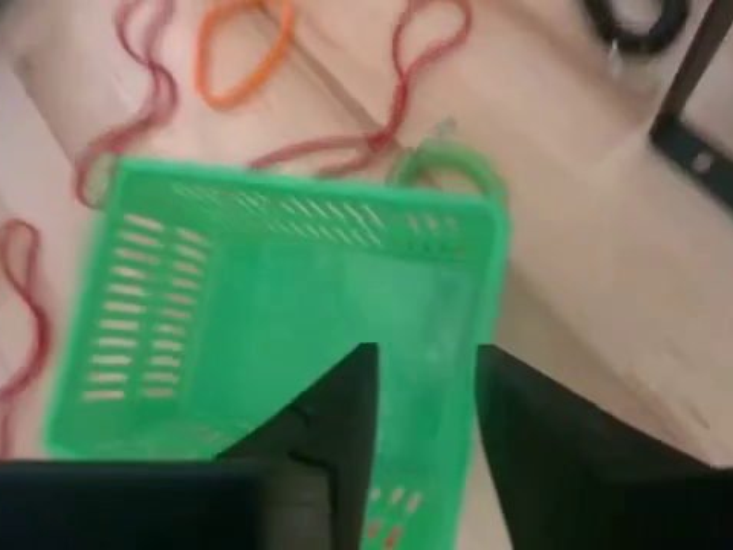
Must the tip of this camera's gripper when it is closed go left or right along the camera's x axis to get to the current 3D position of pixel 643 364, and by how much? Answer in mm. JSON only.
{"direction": "right", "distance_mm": 86}

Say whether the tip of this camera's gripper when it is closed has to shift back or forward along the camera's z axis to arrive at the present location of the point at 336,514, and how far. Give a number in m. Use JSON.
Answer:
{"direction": "back", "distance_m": 0.046}

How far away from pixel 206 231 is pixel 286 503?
0.206 m

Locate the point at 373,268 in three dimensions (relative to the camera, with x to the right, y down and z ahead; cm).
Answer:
(0.3, -0.3, 21.4)

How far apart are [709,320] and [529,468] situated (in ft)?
0.456

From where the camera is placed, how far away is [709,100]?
183 millimetres

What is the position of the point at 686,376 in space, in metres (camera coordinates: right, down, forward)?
(0.114, 0.036, 0.170)

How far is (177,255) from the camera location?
22.2 cm

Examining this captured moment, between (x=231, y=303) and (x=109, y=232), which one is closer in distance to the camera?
(x=109, y=232)

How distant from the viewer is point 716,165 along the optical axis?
0.582ft

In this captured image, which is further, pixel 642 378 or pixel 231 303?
pixel 231 303

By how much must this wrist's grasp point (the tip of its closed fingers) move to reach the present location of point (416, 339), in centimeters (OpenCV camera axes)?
(0.5, 0.7, 9.5)

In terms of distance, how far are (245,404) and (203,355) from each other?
0.031 meters

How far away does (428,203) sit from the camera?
15.4 centimetres

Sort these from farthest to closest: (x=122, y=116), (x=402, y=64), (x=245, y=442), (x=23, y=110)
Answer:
(x=23, y=110)
(x=122, y=116)
(x=402, y=64)
(x=245, y=442)

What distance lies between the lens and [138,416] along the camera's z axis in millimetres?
212

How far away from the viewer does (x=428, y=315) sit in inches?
7.99

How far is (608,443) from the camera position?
0.203ft

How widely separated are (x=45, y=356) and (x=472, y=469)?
225 millimetres

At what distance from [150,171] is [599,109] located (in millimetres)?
178

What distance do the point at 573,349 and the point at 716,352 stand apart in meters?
0.048

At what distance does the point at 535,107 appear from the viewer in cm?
20.5

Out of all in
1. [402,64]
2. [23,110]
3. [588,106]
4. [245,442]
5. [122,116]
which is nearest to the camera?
[245,442]

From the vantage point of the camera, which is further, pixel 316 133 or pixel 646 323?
pixel 316 133

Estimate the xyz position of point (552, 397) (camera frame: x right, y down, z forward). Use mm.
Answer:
(29, 19, 76)

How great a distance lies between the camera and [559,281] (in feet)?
0.622

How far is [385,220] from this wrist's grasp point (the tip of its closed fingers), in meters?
0.080
